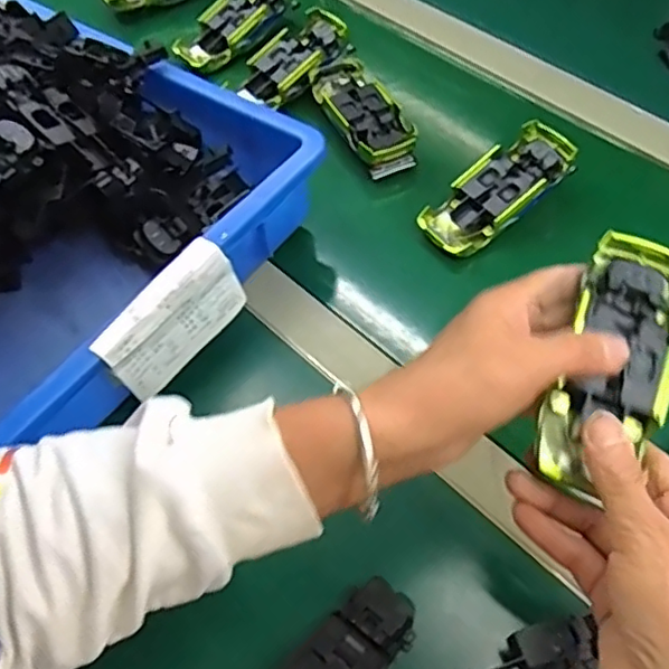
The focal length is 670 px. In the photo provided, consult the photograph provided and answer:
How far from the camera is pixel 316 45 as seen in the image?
2.112ft

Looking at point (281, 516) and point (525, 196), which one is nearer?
point (281, 516)

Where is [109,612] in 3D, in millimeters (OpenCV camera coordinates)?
(-98, 121, 296)

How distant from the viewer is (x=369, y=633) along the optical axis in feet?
1.165

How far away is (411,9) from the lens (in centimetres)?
74.2

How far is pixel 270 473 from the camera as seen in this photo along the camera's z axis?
0.293 m

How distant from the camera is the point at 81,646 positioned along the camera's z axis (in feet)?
0.982

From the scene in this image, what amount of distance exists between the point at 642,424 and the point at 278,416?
180 millimetres

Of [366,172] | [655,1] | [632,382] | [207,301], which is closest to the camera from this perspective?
[632,382]

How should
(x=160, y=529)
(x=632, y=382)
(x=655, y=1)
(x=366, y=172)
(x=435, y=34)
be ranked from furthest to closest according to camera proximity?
(x=655, y=1)
(x=435, y=34)
(x=366, y=172)
(x=632, y=382)
(x=160, y=529)

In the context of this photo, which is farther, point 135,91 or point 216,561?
point 135,91

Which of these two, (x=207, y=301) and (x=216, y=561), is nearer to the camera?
(x=216, y=561)

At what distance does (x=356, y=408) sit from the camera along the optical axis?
0.995 ft

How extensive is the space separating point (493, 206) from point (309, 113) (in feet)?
0.711

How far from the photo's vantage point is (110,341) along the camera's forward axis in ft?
1.310

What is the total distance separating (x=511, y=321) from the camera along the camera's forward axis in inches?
12.40

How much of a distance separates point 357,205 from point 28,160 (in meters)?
0.264

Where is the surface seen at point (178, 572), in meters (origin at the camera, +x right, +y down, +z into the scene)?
(-0.071, 0.108, 0.307)

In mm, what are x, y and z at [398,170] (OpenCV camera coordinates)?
(57, -143, 584)

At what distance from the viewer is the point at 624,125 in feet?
1.965

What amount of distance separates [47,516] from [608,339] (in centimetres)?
26.3

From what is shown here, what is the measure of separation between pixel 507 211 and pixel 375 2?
15.27 inches

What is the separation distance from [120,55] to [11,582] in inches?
16.27
